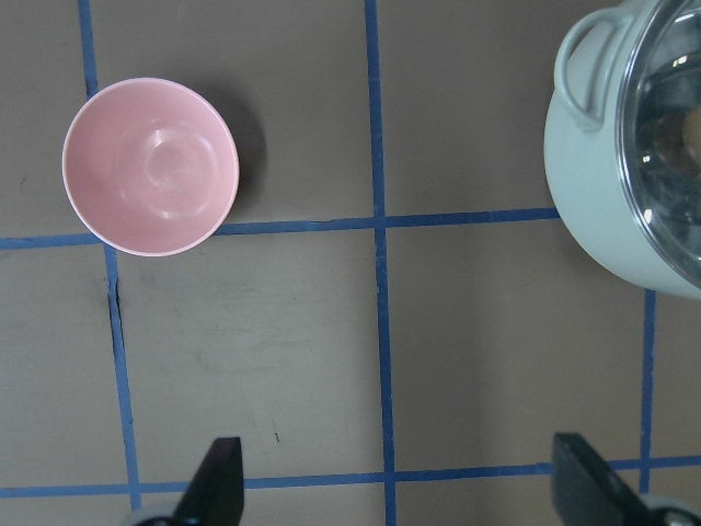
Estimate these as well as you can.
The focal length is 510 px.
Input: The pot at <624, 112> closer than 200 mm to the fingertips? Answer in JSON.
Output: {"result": false}
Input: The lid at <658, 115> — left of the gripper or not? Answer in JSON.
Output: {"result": false}
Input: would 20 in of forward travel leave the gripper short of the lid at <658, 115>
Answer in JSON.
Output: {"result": false}
